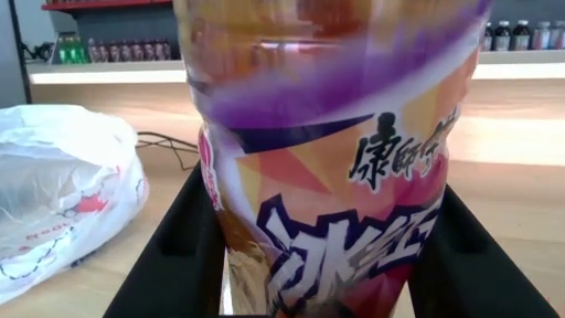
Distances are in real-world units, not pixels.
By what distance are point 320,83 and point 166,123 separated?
2.320ft

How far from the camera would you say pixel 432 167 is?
75 mm

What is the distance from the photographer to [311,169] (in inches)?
2.72

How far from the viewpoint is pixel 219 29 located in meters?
0.062

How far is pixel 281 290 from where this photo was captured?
8.7 cm

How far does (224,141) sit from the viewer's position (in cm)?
7.3

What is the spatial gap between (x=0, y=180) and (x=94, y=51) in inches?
71.92

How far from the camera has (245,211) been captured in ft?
0.259

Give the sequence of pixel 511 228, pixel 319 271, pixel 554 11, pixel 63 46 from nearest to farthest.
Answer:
pixel 319 271, pixel 511 228, pixel 554 11, pixel 63 46

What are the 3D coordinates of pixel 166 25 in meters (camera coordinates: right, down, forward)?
(-0.682, -0.778, 2.105)

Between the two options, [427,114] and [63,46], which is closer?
[427,114]

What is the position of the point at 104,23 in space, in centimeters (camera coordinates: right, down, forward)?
(-106.5, -80.7, 214.3)

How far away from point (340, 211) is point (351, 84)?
1.04 inches

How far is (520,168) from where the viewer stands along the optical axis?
1.799 ft

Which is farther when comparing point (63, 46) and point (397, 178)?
point (63, 46)

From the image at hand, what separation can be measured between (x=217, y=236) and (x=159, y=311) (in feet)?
0.089

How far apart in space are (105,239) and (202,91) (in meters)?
0.410

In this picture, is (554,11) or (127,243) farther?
(554,11)

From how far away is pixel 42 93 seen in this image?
2.479 ft

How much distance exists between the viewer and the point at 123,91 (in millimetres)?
712

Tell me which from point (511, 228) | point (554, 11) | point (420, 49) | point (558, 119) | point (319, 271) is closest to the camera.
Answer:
point (420, 49)

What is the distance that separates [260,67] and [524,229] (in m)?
0.464

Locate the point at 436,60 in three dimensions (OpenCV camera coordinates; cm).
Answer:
(2.7, -1.7, 6.2)
